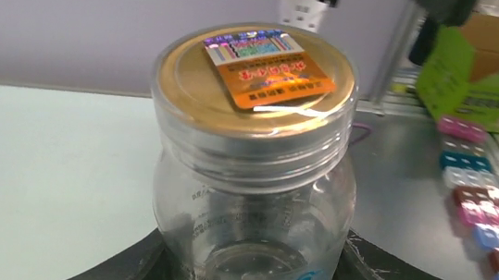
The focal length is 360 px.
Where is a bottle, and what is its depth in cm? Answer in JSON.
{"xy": [254, 200], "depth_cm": 7.7}
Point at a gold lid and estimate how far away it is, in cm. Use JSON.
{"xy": [190, 85], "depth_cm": 7.0}
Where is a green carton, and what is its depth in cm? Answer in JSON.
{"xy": [455, 90], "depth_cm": 73.1}
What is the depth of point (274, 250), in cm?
8.7
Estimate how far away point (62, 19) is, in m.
0.684
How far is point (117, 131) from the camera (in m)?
0.671
